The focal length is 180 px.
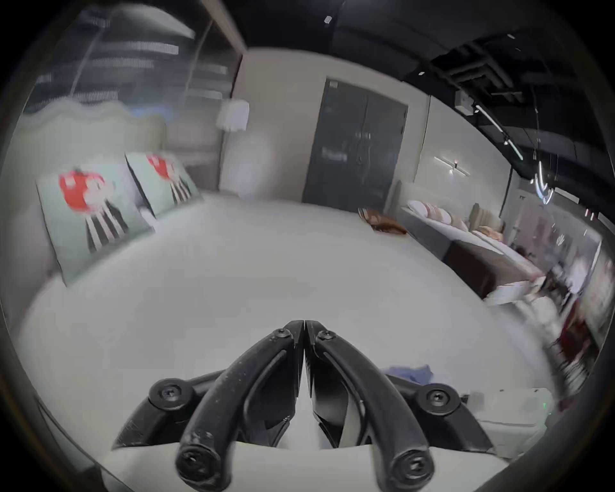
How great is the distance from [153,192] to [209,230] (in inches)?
15.70

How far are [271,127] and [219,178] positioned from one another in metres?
1.109

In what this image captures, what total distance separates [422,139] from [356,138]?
128.5 centimetres

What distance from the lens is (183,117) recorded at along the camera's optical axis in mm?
1237

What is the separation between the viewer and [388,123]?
2351mm

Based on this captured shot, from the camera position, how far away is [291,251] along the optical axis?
612mm

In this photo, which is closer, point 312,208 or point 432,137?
point 312,208

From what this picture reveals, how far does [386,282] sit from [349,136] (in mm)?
2661

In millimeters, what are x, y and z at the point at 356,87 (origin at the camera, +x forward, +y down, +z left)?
(2087, -2477, -750)

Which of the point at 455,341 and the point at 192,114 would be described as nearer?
the point at 455,341

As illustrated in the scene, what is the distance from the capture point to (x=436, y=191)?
287.9 centimetres

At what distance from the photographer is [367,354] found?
29.8cm

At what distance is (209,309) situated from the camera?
1.053ft

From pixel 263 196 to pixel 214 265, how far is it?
8.140 ft

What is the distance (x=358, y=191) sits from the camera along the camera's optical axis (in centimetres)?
286.6

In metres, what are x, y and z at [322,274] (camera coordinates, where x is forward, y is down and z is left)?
(0.529, 0.083, -0.042)

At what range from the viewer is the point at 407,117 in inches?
90.34

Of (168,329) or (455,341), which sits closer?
(168,329)

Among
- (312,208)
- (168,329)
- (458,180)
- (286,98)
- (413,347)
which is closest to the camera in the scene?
(168,329)

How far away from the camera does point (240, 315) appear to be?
12.95 inches

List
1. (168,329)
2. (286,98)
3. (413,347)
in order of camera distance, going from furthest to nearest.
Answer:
(286,98)
(413,347)
(168,329)

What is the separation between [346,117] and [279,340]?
10.088 feet

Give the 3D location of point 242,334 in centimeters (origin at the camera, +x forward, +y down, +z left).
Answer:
(29.0, 16.1, 11.9)
